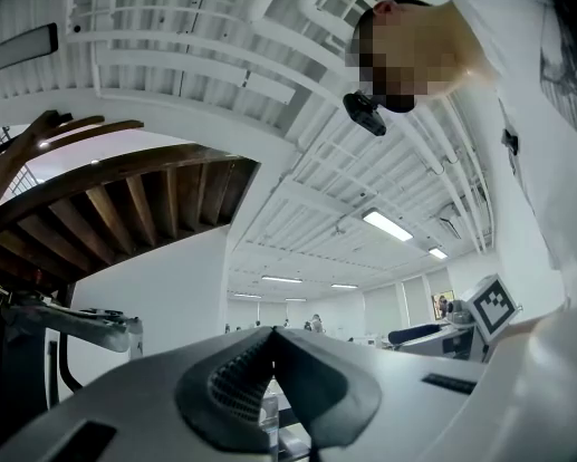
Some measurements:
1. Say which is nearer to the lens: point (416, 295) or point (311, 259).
Point (311, 259).
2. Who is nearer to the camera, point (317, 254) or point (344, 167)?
Point (344, 167).
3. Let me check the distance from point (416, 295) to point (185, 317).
6.56 m.
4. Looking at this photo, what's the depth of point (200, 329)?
1.56 m.
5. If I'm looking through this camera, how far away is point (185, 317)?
1.53 m.
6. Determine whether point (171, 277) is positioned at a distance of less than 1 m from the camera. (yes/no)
No.
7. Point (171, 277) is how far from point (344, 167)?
2.26 m.
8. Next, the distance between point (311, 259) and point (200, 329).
2.73 m.
